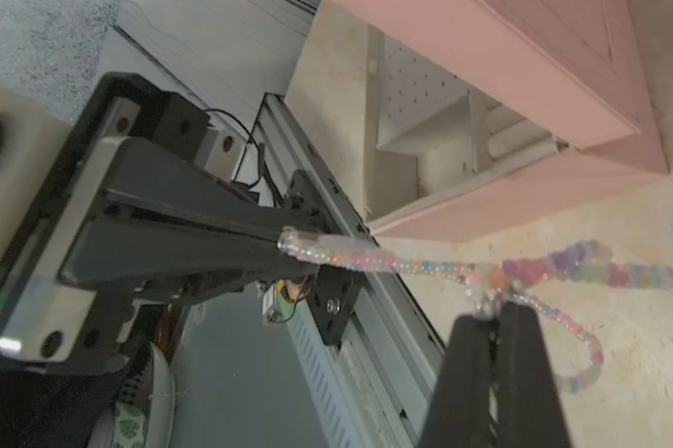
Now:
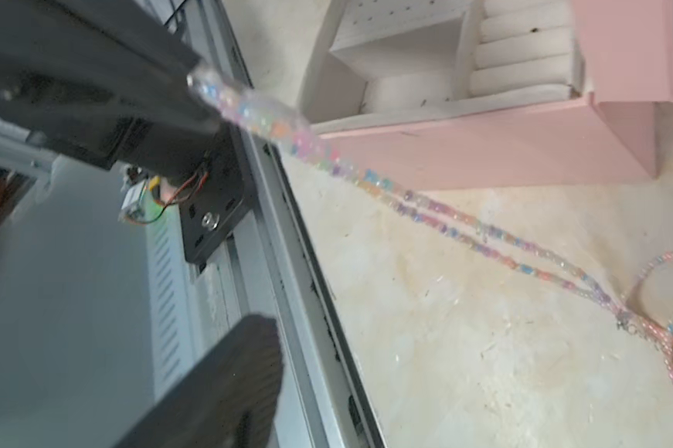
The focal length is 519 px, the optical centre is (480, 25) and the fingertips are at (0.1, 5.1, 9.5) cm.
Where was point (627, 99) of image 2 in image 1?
[599, 142]
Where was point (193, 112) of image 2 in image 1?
[295, 264]
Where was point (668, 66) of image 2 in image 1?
[617, 116]
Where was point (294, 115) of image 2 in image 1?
[360, 240]
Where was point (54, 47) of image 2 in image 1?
[195, 253]
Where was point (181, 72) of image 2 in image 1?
[277, 238]
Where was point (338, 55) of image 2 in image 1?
[384, 148]
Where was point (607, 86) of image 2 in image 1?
[579, 139]
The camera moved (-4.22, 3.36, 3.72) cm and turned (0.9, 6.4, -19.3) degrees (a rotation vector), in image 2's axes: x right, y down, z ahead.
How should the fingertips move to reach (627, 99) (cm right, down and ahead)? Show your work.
In image 1: (599, 142)
Lens distortion: small
Without the rotation = (599, 142) rotated by (-0.9, -6.4, 19.3) degrees = (495, 172)
Parallax in x = 495 - 627 = -132 px
Pixels from centre = 495 - 480 = 15 px
Depth = (focal length * move right - pixels from centre * move ahead) / parallax = (519 * (-4.22) - 15 * 3.72) / (-132) = (-2190.18 - 55.8) / (-132) = -2245.98 / (-132) = 17.0 cm
Right of the camera ~ 4.8 cm
Down from the camera ~ 2.2 cm
Offset = (right, down, depth) - fingertips = (4.8, 2.2, 17.0) - (0.1, 5.1, 9.5) = (4.7, -2.9, 7.5) cm
If I closed now, would that point be between the fingertips? no
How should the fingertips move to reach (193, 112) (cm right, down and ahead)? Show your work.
In image 1: (295, 264)
Lens distortion: small, but non-square pixels can throw off triangulation
Depth by eye ~ 15.2 cm
Right of the camera = (x - centre x) * depth / focal length = (193 - 480) * 15.2 / 519 = -8.4 cm
Down from the camera = (y - centre y) * depth / focal length = (112 - 25) * 15.2 / 519 = 2.5 cm
Offset = (right, down, depth) - fingertips = (-8.4, 2.5, 15.2) - (0.1, 5.1, 9.5) = (-8.5, -2.6, 5.7) cm
If I closed now, would that point be between the fingertips? no
